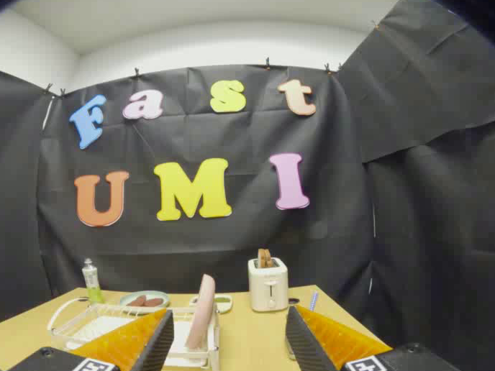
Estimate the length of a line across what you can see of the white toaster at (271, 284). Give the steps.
Real size ≈ 12.1 cm
Endpoints: (248, 286), (287, 283)
Apparent size = √((287 − 248)² + (286 − 283)²) = 39 px
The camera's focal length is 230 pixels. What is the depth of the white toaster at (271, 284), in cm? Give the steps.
Depth = focal length × real size ÷ apparent size = 230 × 12.1 ÷ 39 = 71.4 cm
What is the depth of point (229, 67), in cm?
103.4
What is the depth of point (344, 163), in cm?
101.7
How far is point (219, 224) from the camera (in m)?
1.017
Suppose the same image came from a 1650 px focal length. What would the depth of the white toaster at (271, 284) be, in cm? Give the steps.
Depth = focal length × real size ÷ apparent size = 1650 × 12.1 ÷ 39 = 511.9 cm
